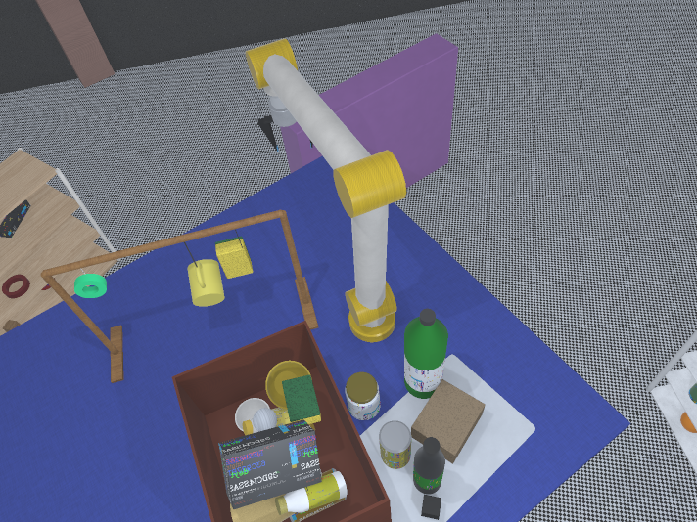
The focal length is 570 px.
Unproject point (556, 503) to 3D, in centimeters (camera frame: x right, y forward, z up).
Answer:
(71.0, 196.3, -83.0)

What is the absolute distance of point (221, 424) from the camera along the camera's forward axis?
1.318 metres

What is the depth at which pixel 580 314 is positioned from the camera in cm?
237.4

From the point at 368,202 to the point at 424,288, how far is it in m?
0.605

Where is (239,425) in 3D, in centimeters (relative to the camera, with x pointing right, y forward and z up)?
(-24.9, 128.8, -37.6)

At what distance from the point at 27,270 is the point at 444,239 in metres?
1.881

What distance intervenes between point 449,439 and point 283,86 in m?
0.823

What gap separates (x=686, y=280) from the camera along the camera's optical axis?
2430 millimetres

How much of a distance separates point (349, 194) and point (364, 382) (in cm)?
49.0

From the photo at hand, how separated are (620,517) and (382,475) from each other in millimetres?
1155

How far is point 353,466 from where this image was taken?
1241 millimetres

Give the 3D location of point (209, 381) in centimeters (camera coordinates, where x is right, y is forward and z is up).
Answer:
(-30.3, 122.5, -26.3)

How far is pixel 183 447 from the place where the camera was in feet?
4.256

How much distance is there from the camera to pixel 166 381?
1.396m

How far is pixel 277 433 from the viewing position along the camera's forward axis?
1.036 meters

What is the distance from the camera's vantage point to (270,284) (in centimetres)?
154.0

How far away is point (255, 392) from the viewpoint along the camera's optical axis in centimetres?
135.1

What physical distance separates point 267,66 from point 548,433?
3.353 ft
